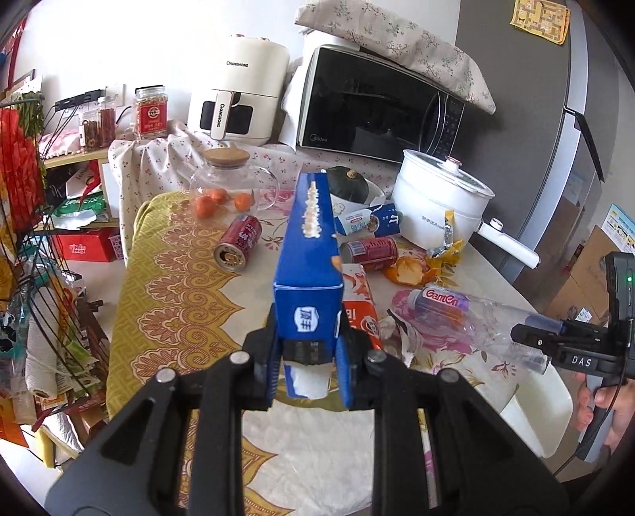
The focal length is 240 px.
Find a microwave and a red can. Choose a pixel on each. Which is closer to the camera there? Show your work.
Microwave: at (364, 104), depth ≈ 47.9 cm
Red can: at (232, 251), depth ≈ 31.9 cm
Compare the depths: 31.9 < 47.9
Answer: red can
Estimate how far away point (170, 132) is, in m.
0.522
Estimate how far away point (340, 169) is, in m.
0.461
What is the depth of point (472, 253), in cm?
53.3
